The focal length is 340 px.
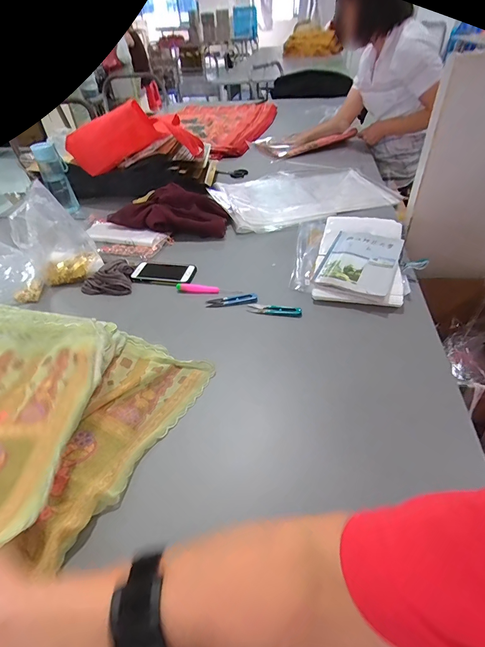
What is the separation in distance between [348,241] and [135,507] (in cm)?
68.7

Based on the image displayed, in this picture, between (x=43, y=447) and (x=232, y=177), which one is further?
(x=232, y=177)

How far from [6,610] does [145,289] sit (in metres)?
0.538

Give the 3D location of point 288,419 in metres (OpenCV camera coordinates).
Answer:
(0.090, 0.188, 0.657)

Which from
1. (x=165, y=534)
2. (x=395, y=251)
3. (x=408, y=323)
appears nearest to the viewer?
(x=408, y=323)

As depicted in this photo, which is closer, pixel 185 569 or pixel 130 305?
pixel 185 569

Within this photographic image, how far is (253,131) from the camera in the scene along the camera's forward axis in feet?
4.807

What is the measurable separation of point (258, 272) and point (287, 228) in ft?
0.581

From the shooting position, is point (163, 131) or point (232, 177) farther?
point (232, 177)

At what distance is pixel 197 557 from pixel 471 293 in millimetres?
905

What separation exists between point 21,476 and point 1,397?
150 millimetres

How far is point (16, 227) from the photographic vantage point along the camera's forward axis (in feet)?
2.059

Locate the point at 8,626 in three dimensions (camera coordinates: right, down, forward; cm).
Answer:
(-16.8, 21.8, 24.2)

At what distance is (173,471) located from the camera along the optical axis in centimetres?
67.8

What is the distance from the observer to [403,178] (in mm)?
1252

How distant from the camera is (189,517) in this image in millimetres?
656

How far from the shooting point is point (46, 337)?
539 millimetres

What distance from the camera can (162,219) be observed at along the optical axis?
83.9cm

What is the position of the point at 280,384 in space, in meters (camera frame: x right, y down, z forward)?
(0.075, 0.119, 0.661)

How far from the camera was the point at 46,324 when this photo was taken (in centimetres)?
55.1

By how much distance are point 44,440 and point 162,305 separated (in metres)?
0.347

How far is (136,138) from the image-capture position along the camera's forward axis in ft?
3.019

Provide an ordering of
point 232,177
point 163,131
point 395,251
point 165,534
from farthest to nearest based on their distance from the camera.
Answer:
point 232,177 → point 163,131 → point 395,251 → point 165,534
